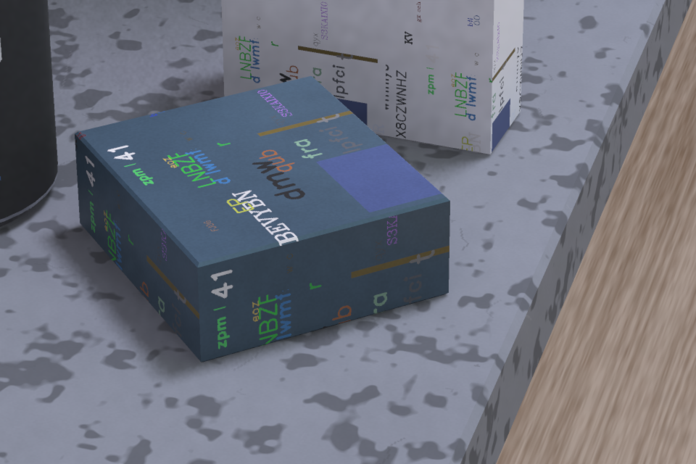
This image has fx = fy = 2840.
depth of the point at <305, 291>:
712 mm
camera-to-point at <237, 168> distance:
734 mm
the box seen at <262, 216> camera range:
713 mm
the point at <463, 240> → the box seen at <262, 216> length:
70 mm
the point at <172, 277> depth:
711 mm
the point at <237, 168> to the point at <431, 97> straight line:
84 mm
